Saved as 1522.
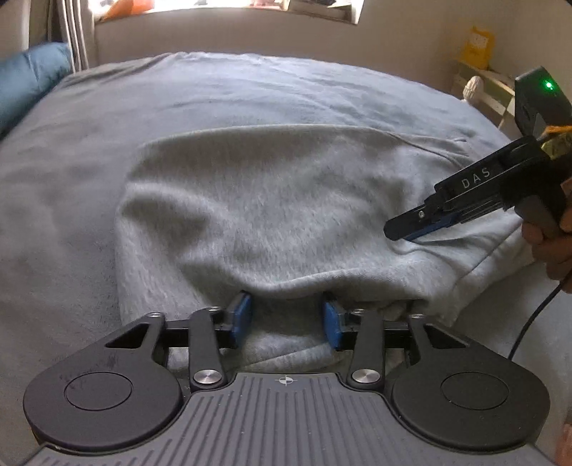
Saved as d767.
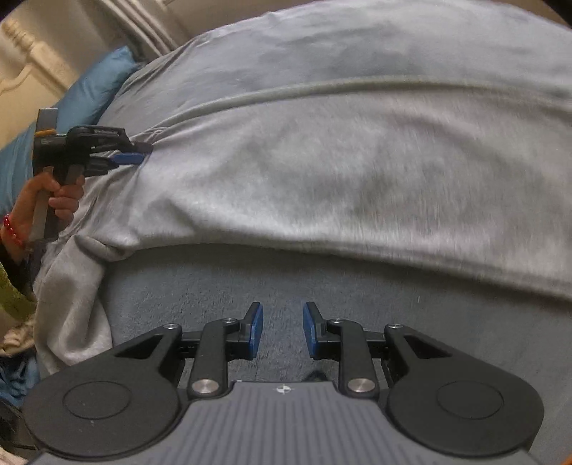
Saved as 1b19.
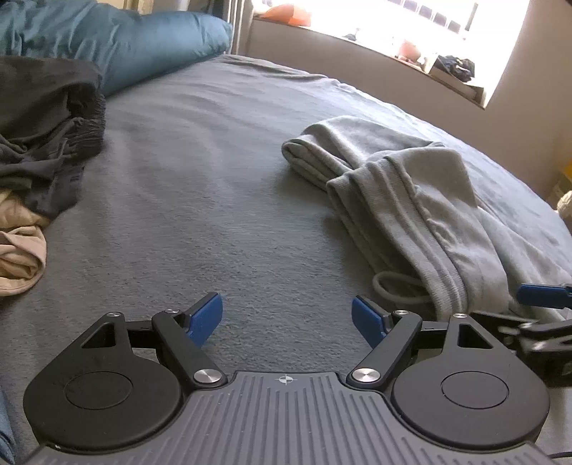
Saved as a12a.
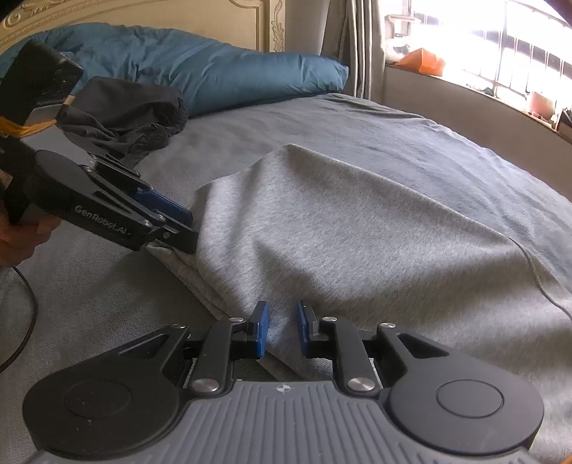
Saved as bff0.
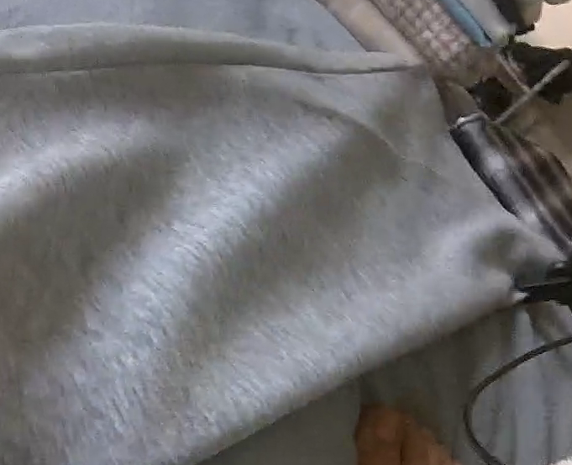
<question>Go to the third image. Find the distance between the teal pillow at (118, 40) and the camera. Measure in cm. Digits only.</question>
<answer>30.4</answer>
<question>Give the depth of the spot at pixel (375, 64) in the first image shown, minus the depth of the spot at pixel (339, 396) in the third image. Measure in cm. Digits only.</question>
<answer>119.2</answer>
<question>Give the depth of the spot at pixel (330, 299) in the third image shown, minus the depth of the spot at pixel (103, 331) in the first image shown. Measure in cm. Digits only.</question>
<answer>5.7</answer>
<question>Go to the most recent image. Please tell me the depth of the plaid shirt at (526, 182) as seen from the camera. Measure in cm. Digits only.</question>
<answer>60.6</answer>
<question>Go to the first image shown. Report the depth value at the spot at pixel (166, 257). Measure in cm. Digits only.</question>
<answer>16.1</answer>
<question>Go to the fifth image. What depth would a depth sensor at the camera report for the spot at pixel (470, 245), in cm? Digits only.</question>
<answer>42.3</answer>
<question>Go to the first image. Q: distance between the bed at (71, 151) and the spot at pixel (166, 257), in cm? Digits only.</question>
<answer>25.9</answer>
